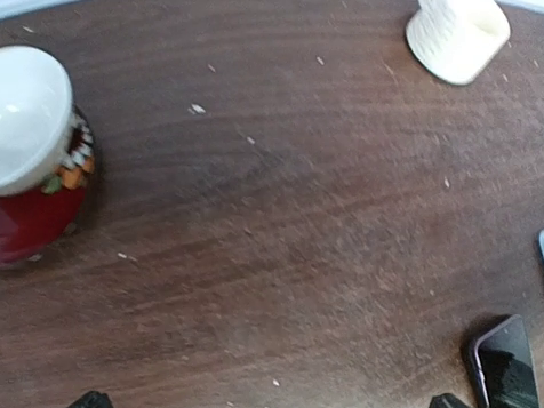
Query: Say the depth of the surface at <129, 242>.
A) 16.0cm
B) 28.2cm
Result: B) 28.2cm
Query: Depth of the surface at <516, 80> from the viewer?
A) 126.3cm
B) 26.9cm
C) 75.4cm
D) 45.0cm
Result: D) 45.0cm
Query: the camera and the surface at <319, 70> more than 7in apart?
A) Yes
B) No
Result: A) Yes
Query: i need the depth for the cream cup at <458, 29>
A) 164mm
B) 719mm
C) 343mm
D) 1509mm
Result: C) 343mm
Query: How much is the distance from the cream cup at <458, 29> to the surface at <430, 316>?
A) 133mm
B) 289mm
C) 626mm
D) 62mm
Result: B) 289mm
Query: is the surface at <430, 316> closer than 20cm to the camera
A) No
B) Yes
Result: A) No
